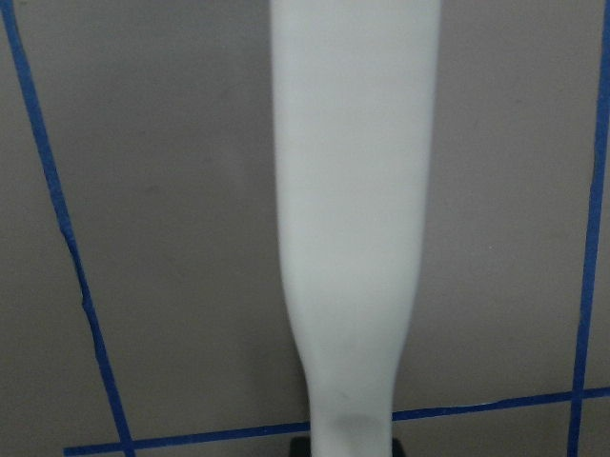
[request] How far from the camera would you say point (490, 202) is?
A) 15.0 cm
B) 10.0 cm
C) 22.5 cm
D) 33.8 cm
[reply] D
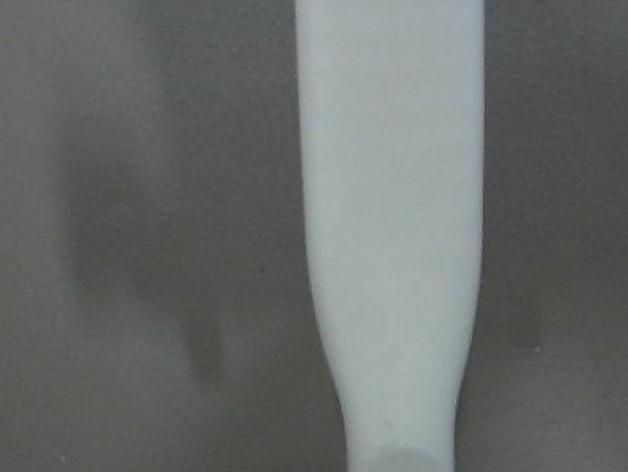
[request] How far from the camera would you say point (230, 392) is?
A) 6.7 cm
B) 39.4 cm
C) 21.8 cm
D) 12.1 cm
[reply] C
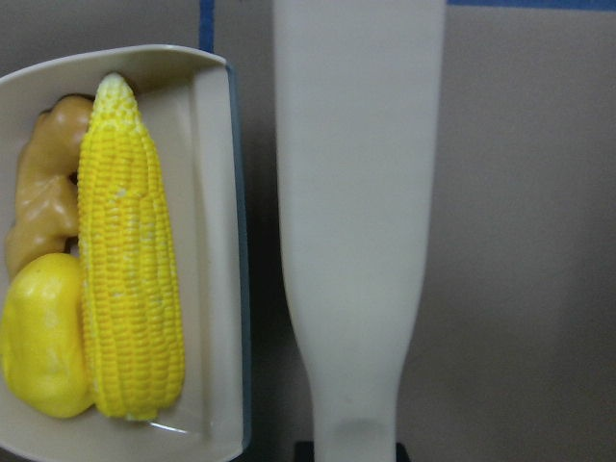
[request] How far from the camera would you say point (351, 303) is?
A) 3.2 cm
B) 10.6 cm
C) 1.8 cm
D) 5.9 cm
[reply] B
